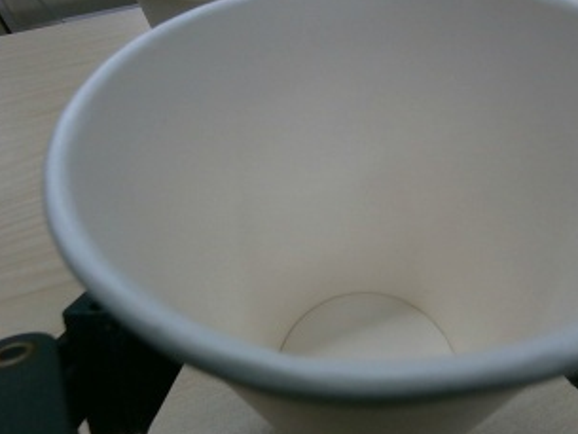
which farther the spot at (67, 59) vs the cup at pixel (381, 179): The spot at (67, 59).
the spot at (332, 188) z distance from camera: 11 cm.
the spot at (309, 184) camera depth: 11 cm.
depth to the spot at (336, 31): 9 cm.
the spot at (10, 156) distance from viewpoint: 26 cm.
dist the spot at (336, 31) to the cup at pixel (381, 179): 4 cm.
